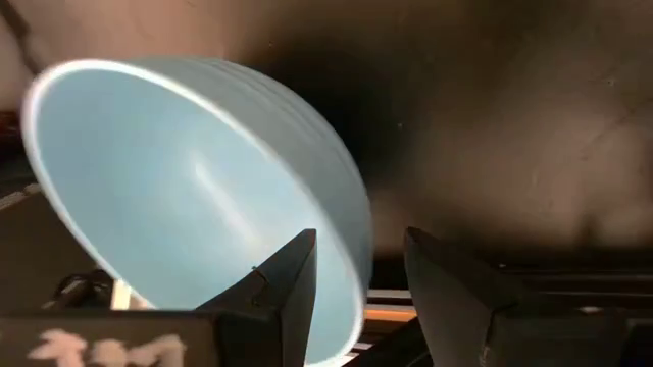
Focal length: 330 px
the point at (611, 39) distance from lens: 4.2 inches
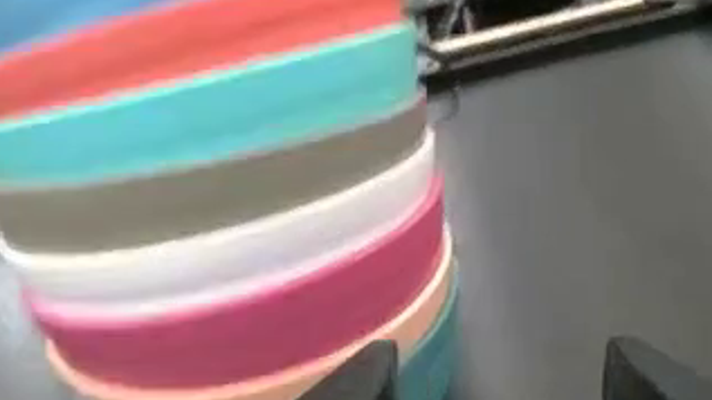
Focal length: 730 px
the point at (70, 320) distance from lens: 8.3 inches
